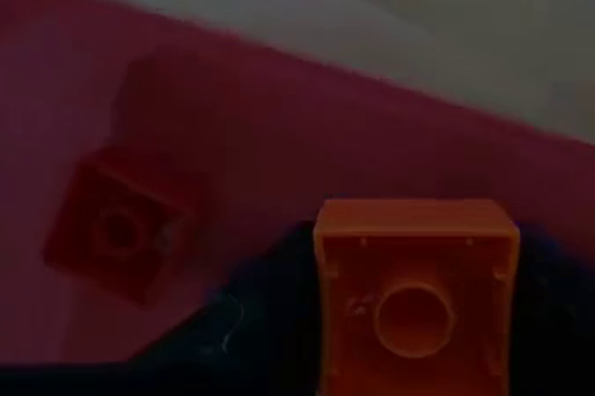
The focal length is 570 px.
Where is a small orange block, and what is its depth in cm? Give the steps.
Pixel: (415, 256)
Opposite edges: (322, 309), (510, 309)
Apparent size = 510 - 322 = 188 px
Physical size ≈ 3.0 cm
Depth = focal length · physical size / apparent size = 570 · 3.0 / 188 = 9.1 cm
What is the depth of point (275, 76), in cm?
16.4
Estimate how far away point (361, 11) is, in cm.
16.1
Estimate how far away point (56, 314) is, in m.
0.177
